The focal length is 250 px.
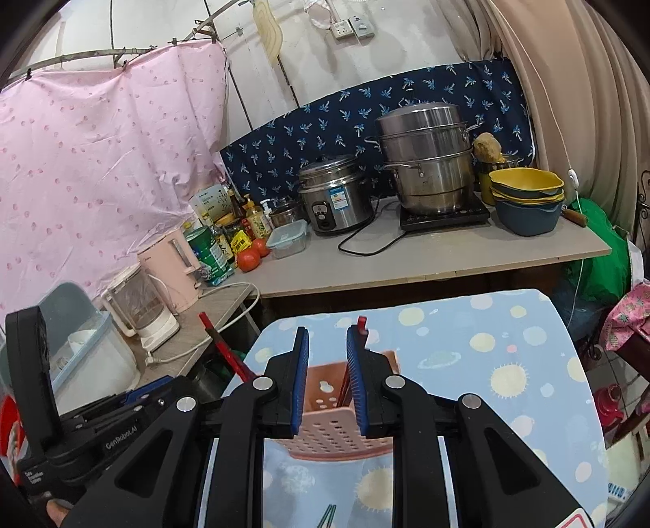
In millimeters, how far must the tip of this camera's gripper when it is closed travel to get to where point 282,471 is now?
309

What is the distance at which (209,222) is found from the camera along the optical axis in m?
0.960

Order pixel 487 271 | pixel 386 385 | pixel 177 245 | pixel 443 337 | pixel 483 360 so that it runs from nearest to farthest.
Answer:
pixel 386 385 < pixel 483 360 < pixel 443 337 < pixel 487 271 < pixel 177 245

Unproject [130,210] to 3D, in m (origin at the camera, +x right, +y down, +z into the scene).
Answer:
(-0.711, -0.227, 0.685)

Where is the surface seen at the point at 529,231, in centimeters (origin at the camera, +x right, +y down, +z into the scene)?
(53.6, -10.9, 49.8)

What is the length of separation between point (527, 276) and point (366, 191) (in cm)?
61.0

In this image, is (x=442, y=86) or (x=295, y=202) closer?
(x=442, y=86)

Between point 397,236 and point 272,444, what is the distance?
649mm

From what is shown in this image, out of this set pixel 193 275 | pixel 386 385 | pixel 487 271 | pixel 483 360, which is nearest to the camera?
pixel 386 385

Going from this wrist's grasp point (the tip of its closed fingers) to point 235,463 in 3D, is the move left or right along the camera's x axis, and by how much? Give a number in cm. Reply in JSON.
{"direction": "left", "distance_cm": 2.3}

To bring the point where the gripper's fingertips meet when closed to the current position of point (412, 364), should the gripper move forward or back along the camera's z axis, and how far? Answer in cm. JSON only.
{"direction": "forward", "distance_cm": 25.8}

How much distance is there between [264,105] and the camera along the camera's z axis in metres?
1.042

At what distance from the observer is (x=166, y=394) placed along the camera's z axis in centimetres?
14.3

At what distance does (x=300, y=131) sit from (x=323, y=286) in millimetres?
749

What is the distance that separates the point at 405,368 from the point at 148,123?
1.261 metres

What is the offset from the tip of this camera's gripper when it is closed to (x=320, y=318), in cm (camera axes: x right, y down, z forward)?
(-1.5, 7.1, 46.6)

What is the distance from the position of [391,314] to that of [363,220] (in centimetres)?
46.2

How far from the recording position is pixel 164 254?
0.665 meters

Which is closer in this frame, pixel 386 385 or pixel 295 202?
pixel 386 385

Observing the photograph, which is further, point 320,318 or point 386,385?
point 320,318

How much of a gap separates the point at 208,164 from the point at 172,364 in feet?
3.177

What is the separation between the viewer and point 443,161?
579 mm

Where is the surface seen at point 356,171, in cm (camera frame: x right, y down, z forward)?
(10.5, -35.8, 83.6)

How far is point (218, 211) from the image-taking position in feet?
3.705

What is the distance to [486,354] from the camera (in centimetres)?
34.0

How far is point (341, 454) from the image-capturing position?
0.275m

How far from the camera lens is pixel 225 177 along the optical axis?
121.2 cm
